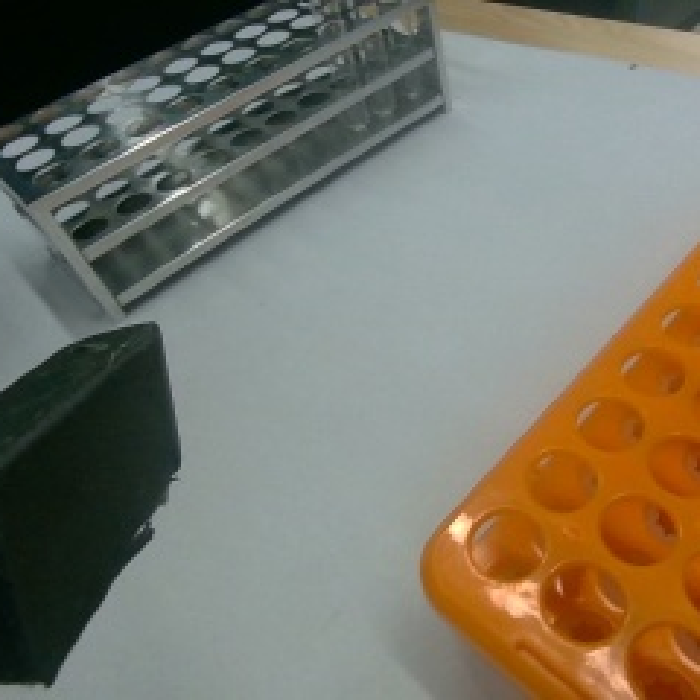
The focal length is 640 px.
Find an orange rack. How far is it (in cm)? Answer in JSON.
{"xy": [643, 573], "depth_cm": 14.5}
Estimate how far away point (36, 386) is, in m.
0.072
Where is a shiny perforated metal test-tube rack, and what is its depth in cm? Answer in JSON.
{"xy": [144, 167], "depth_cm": 31.3}
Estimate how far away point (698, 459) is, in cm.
16.5
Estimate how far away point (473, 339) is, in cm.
27.1
